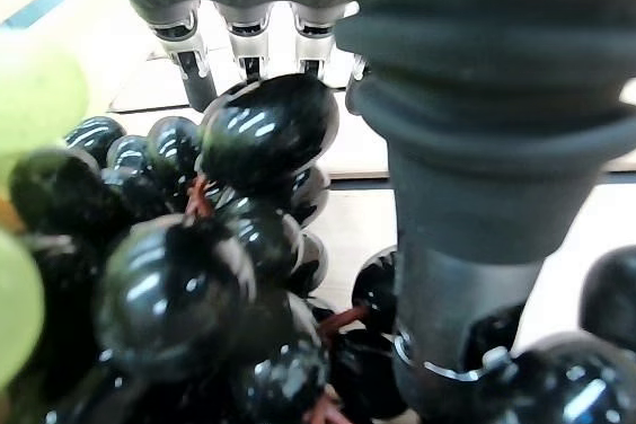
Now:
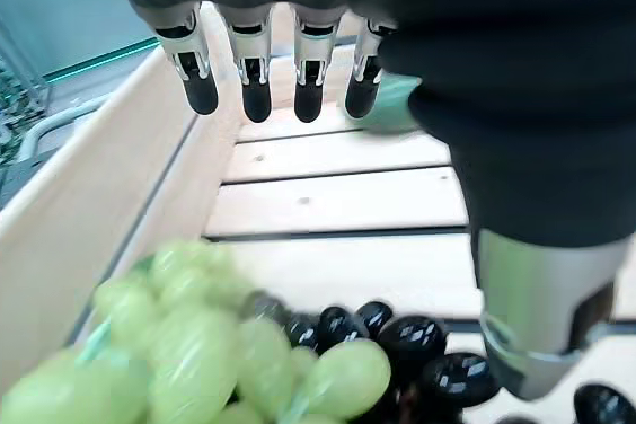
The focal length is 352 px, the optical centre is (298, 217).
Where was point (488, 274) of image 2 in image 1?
on the gripper
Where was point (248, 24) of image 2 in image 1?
on the gripper
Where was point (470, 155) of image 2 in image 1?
on the gripper
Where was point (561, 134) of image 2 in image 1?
on the gripper
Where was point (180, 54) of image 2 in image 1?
on the gripper
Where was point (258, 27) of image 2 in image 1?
on the gripper
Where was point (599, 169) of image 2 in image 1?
on the gripper
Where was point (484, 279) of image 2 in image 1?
on the gripper
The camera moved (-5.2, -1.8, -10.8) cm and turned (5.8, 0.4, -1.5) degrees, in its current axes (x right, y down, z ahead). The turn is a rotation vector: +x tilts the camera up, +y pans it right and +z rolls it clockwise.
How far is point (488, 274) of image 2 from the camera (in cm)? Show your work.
Match in image 1: it moves with the camera, so can't triangulate
Estimated depth ≈ 7.5 cm
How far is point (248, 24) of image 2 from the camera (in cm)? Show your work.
Match in image 1: it moves with the camera, so can't triangulate
Estimated depth ≈ 13.3 cm
